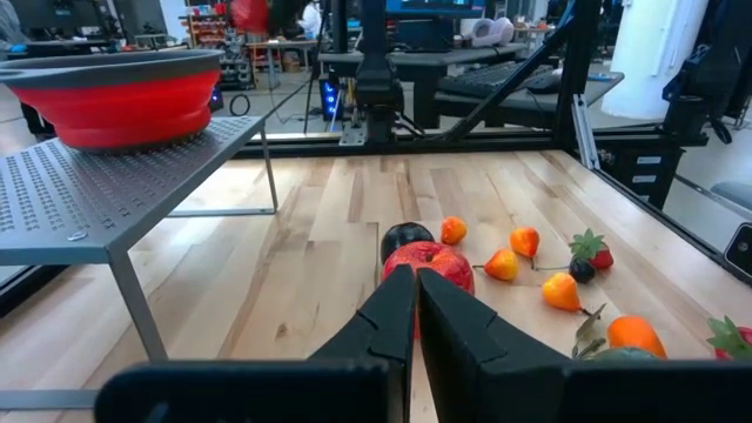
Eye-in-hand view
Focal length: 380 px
Looking from the camera, should the label 'the strawberry at column 726, row 329 is on the right of the red tomato-like fruit at column 429, row 254' be rejected?
Answer: no
If you widened the canvas to add room next to the strawberry at column 726, row 329 on the side away from the red tomato-like fruit at column 429, row 254, which edge would you extend, right or left?
Answer: right
In top-left-origin pixel coordinates, is the y of the strawberry at column 726, row 329 minus the y of the red tomato-like fruit at column 429, row 254 negative or positive?
Answer: positive
